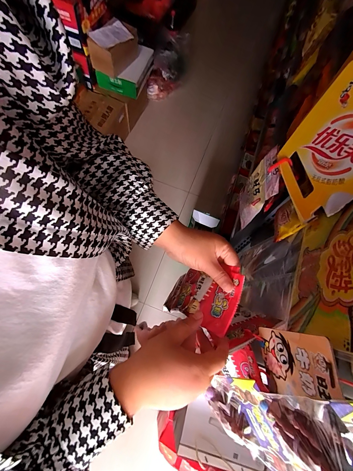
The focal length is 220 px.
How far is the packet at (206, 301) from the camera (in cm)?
34.2
